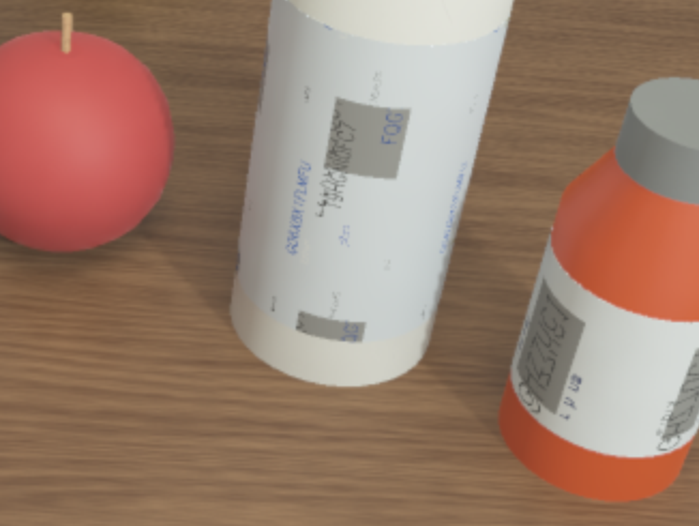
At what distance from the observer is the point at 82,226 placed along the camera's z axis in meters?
0.38

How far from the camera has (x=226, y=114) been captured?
1.563 feet

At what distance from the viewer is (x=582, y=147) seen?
49.2 cm

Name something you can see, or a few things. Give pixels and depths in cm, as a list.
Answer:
- bottle (640,295): 32.9 cm

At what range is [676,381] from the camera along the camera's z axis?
0.34 m

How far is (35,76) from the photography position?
374 mm

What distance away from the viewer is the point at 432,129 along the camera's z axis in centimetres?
33.9

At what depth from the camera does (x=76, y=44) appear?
15.21 inches
